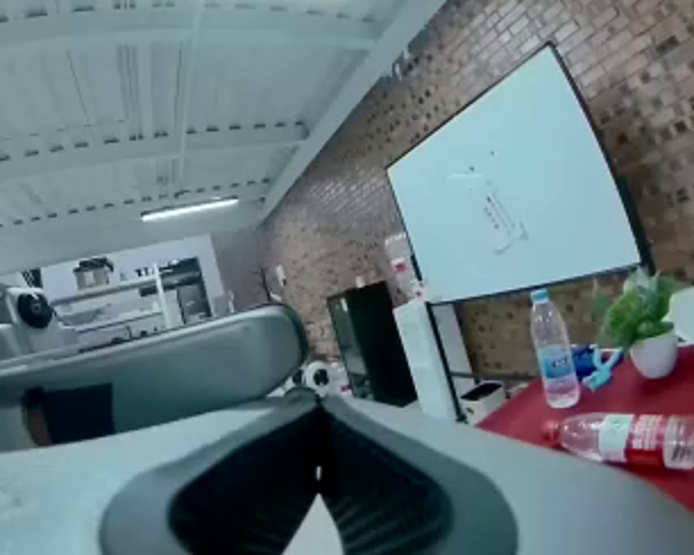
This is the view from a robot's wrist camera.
* **further back: the point at (189, 198) or the point at (361, 191):** point at (189, 198)
* **the point at (382, 386) depth value (meters):** 2.86
* **the point at (107, 168) depth estimate (meters):** 3.01
